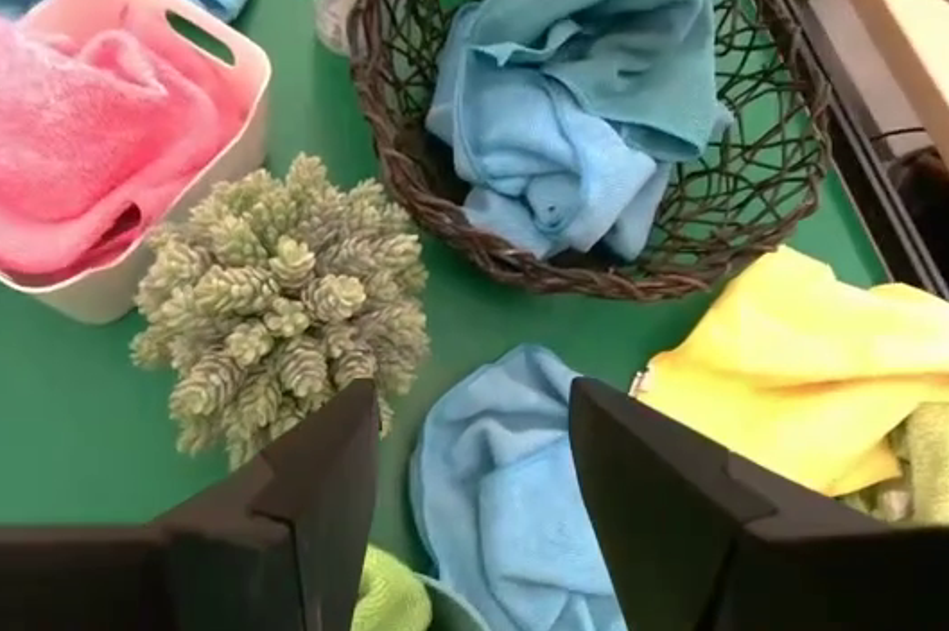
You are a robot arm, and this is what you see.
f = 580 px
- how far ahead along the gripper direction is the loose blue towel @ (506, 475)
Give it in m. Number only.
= 0.19
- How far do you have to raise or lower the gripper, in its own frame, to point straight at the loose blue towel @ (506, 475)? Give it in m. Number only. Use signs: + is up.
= -0.15
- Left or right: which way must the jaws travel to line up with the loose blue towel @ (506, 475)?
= right
